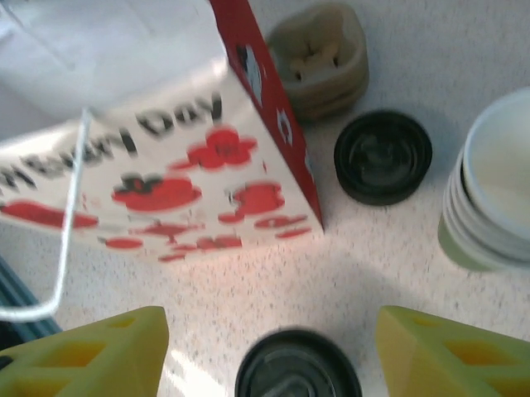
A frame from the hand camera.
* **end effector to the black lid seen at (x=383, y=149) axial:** 250 mm
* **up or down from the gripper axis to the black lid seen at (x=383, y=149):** Down
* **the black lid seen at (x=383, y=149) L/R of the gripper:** Right
